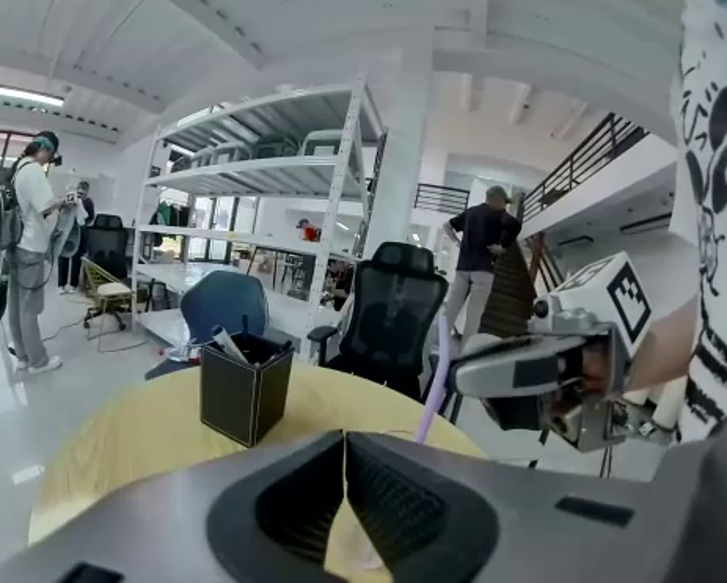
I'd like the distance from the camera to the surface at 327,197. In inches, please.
71.7 inches

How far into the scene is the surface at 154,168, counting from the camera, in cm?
376.7 centimetres

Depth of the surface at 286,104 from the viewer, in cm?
122.0 centimetres

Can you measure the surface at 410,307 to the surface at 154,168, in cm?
599.8 centimetres

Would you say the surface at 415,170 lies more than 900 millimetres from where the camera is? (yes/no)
yes

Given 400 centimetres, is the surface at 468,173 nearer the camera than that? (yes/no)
no

